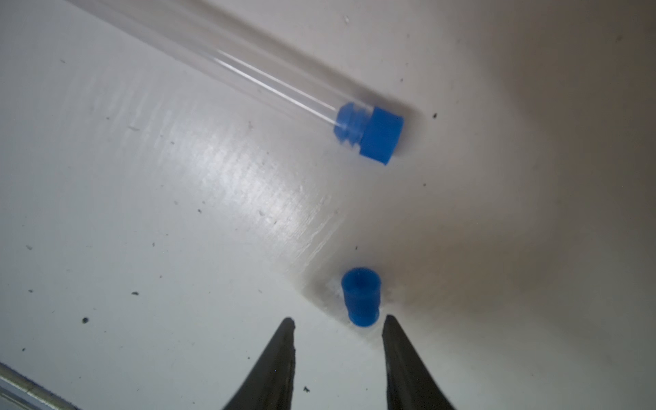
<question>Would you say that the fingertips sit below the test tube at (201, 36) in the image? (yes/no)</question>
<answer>Yes.</answer>
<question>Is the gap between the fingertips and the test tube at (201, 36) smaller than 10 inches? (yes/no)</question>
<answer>Yes.</answer>
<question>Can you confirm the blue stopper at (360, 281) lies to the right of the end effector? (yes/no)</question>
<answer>Yes.</answer>
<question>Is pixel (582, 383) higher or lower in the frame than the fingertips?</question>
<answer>Lower.</answer>
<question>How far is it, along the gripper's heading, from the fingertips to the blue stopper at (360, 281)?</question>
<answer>0.5 inches.</answer>
